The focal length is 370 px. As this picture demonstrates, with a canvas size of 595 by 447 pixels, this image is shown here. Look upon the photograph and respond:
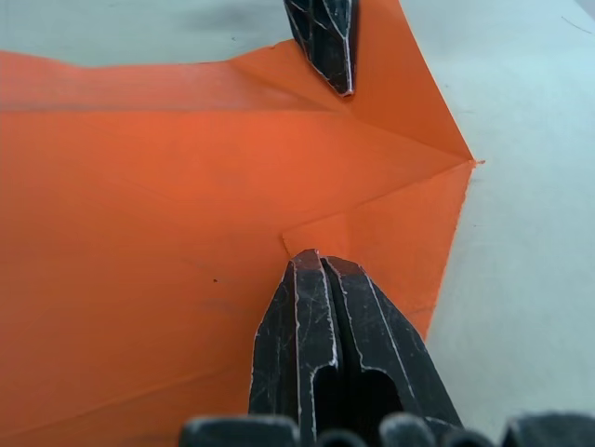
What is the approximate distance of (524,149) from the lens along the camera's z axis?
14.5 cm

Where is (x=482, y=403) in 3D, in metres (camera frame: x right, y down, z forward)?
(0.047, 0.046, 0.092)

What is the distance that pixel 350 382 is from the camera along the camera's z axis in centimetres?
6.0

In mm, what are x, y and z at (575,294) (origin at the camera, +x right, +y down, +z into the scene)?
(86, 23, 113)

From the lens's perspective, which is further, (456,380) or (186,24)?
(186,24)

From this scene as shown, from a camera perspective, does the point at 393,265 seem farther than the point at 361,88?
No

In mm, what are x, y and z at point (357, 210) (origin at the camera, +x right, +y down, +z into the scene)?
(18, -3, 112)

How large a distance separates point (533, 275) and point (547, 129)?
75mm

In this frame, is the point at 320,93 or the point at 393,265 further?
the point at 320,93

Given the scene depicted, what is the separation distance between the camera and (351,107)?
0.140 m

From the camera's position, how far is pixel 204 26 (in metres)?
0.157

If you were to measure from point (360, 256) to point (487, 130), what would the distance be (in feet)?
0.279

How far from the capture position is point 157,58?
0.473 feet

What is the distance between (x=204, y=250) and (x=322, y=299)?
44 millimetres

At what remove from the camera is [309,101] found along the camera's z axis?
0.140m

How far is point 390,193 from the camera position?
0.381 ft

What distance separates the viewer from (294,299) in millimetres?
71

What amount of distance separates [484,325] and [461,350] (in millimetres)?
11

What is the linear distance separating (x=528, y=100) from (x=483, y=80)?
2.2cm

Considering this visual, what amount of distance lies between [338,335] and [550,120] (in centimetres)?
15.4

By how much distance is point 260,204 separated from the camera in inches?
4.33
